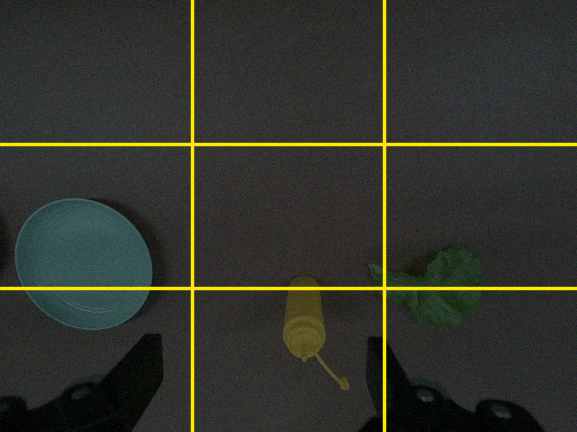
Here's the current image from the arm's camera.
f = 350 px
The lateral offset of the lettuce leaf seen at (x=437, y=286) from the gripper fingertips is 8.8 inches to the right.
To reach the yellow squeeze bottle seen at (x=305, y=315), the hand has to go right.
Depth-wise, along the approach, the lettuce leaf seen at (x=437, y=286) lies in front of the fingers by 12.7 inches.
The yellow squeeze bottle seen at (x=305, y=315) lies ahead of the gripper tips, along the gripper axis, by 8.5 inches.
